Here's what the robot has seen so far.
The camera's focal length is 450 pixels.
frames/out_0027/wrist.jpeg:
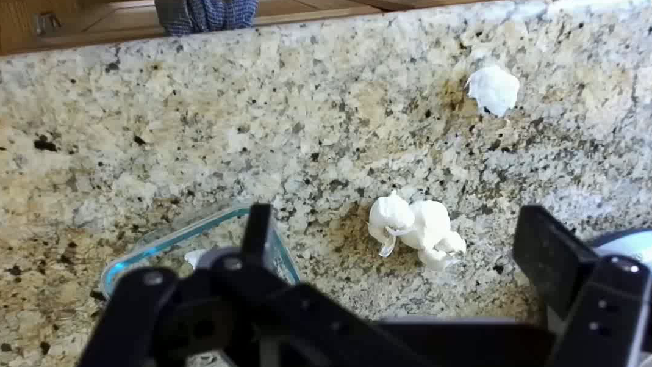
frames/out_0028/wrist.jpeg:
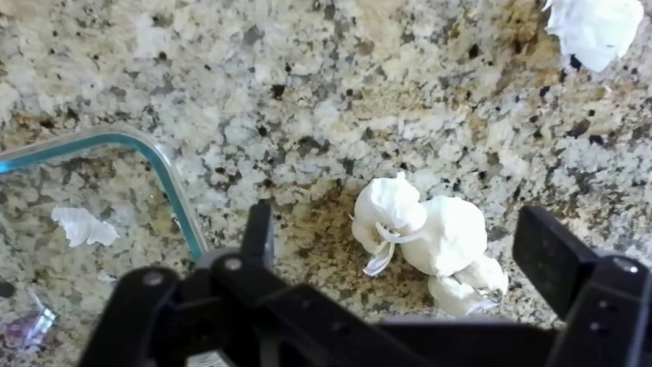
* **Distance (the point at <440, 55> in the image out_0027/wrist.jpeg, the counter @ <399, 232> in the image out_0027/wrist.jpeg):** 185 mm
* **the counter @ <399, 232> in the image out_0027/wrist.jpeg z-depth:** 478 mm
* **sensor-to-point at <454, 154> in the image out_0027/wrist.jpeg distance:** 507 mm
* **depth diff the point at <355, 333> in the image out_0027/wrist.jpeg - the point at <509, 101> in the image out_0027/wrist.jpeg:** -387 mm
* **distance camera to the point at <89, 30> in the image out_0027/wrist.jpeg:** 667 mm
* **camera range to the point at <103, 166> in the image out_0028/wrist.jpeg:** 291 mm
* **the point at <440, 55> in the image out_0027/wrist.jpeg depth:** 450 mm
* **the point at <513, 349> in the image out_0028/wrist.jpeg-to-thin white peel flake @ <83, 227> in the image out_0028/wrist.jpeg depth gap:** 215 mm
